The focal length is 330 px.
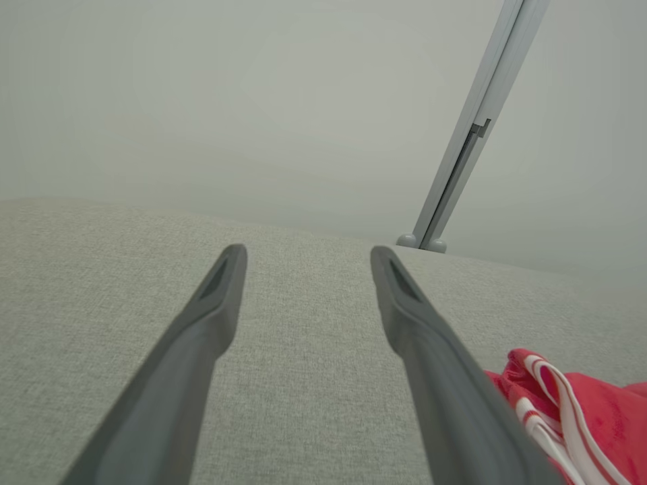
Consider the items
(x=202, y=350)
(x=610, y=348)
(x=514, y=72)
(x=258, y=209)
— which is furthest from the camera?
(x=258, y=209)

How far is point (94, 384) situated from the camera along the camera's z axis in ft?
0.616

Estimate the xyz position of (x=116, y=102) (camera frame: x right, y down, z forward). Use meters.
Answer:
(-0.384, -0.260, 0.592)

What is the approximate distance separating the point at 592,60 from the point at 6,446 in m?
0.842

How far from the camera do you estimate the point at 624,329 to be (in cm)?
34.0

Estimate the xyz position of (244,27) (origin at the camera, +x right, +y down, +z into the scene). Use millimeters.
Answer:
(-130, -357, 529)

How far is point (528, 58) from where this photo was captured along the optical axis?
1.796 ft

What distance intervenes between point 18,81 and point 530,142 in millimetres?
969

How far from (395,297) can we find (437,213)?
2.220 ft

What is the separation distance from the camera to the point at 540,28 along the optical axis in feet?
1.720

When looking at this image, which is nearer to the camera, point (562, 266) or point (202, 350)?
point (202, 350)

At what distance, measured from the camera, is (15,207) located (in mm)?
342

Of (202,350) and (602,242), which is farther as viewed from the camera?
(602,242)

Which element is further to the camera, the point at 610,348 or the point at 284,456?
the point at 610,348

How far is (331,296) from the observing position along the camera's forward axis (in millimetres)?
296

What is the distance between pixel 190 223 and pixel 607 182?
79.3cm

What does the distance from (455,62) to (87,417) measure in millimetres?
656

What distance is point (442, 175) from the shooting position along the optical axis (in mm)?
662

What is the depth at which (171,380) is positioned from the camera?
63 millimetres

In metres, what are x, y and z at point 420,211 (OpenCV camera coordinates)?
(0.207, -0.066, 0.701)

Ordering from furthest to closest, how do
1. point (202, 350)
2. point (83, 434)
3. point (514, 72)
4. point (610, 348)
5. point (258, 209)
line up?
1. point (258, 209)
2. point (514, 72)
3. point (610, 348)
4. point (83, 434)
5. point (202, 350)

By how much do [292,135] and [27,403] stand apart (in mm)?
544

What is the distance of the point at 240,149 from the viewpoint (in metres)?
0.635
